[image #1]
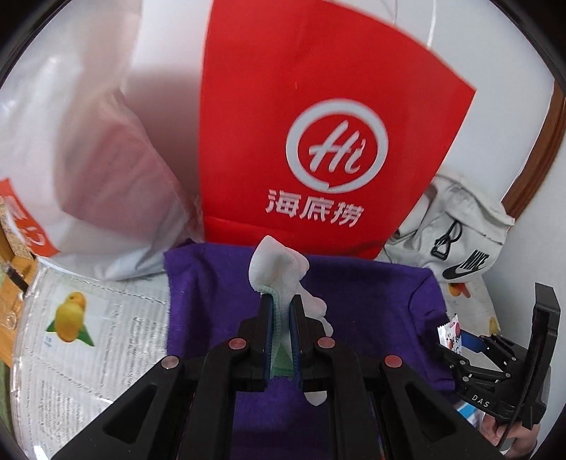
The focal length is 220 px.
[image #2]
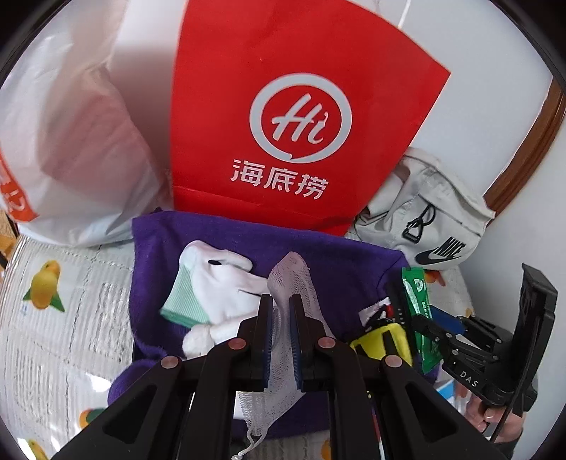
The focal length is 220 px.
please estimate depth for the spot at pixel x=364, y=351 202mm
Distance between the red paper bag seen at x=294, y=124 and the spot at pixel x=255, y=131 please 33mm
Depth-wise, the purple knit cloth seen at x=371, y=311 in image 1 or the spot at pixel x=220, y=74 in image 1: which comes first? The spot at pixel x=220, y=74 in image 1
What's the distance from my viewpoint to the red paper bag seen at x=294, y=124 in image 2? 160mm
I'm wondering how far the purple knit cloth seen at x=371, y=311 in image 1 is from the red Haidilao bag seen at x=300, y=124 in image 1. 228mm
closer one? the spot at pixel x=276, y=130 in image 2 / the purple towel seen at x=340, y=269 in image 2 The spot at pixel x=276, y=130 in image 2
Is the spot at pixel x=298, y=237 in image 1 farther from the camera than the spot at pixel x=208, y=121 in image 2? Yes
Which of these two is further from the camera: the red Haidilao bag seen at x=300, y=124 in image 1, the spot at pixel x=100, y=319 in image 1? The spot at pixel x=100, y=319 in image 1
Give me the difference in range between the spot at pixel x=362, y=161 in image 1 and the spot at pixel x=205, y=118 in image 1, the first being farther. 26mm
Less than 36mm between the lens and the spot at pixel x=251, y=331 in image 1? No
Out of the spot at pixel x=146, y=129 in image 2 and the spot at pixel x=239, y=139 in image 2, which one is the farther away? The spot at pixel x=146, y=129 in image 2
